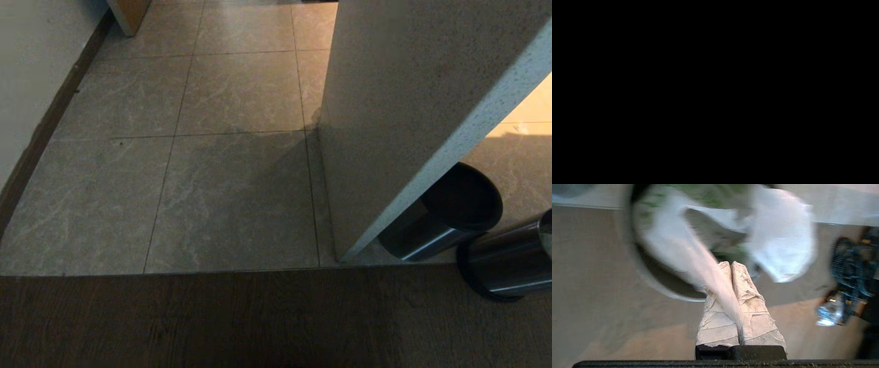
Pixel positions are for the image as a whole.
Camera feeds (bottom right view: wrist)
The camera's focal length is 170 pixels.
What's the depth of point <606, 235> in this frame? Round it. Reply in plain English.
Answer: Around 0.41 metres.
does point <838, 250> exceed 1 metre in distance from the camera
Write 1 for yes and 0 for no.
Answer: 0
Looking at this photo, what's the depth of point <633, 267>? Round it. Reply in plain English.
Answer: Around 0.46 metres.
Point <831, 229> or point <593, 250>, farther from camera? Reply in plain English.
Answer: That would be point <831, 229>.
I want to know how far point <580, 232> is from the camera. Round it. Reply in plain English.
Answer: Roughly 0.39 metres from the viewpoint.
